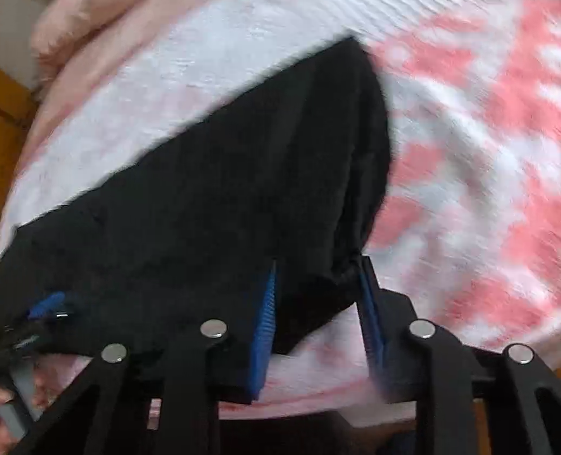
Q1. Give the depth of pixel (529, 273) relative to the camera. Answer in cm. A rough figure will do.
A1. About 14 cm.

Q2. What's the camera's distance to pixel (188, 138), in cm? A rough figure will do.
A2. About 31 cm.

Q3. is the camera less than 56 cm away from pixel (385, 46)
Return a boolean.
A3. True

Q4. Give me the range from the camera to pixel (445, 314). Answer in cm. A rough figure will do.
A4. About 15 cm.

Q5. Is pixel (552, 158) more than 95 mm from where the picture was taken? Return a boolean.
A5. True

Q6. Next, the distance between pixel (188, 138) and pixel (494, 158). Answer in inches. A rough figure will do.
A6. About 11 in.

